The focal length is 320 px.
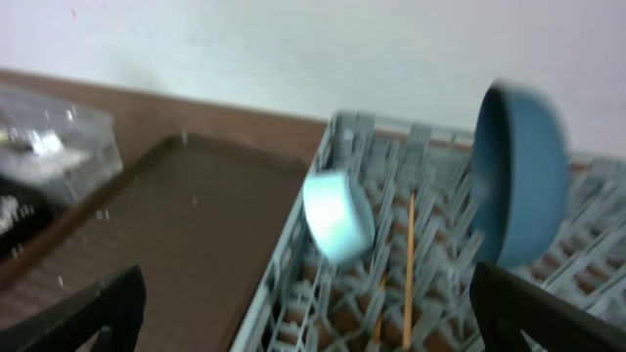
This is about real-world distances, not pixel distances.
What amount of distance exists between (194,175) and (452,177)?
1.460 feet

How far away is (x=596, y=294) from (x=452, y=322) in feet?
0.657

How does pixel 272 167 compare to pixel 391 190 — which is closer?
pixel 391 190

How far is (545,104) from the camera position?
0.930 ft

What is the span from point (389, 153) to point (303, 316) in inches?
12.89

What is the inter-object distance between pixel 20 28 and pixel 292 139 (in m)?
0.717

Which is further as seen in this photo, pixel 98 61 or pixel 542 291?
pixel 98 61

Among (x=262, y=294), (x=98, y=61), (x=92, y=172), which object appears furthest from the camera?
(x=98, y=61)

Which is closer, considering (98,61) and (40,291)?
(40,291)

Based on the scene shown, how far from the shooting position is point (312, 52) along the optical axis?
62.4 cm

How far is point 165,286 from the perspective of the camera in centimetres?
39.3

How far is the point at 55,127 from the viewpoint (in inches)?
23.06

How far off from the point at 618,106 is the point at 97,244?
875mm

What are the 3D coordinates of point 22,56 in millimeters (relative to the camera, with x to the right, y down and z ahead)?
(-729, -301, 800)

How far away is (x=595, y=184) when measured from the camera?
1.589ft

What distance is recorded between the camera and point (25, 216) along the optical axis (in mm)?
452

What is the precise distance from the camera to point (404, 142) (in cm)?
55.6

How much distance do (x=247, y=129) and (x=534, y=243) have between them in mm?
537

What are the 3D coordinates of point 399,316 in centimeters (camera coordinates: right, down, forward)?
(10.2, 16.2, 36.1)

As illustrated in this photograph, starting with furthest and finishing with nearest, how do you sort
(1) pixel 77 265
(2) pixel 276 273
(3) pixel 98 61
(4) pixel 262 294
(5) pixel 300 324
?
(3) pixel 98 61 > (1) pixel 77 265 > (5) pixel 300 324 > (2) pixel 276 273 > (4) pixel 262 294

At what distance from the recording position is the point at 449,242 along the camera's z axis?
451 mm

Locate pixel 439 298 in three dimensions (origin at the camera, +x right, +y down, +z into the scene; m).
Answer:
(0.160, 0.153, 0.390)

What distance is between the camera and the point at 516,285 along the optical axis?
0.239ft
